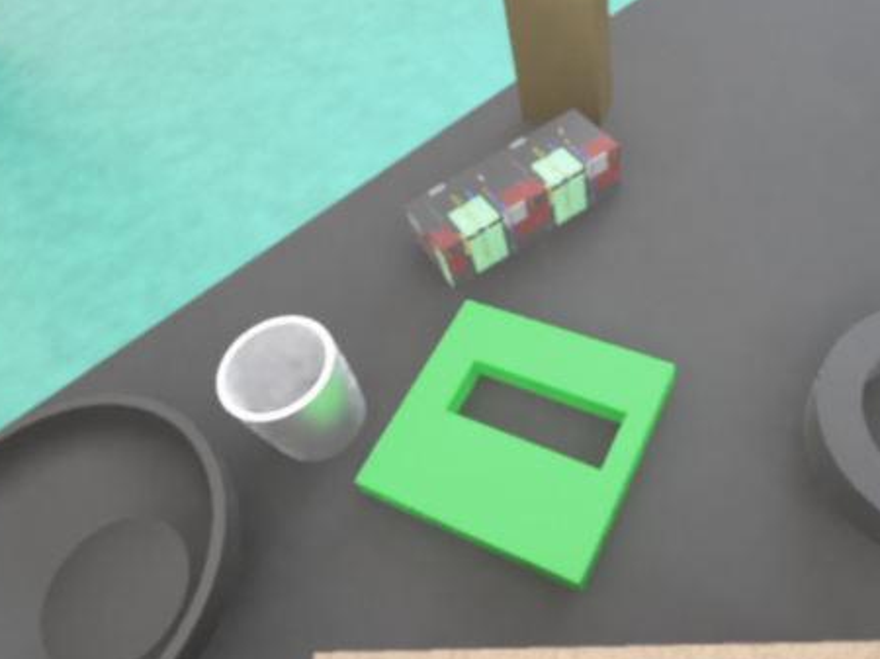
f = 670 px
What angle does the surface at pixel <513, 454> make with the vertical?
90°
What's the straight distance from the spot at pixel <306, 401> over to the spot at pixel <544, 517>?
10.8 centimeters
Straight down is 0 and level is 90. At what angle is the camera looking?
38°
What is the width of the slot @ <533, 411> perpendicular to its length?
2.9 centimeters
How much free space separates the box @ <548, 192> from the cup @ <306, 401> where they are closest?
7.0 centimeters
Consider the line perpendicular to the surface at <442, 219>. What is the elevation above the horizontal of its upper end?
90°
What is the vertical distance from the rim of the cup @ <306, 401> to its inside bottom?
4.3 centimeters
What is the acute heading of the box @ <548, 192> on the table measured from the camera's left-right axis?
29°
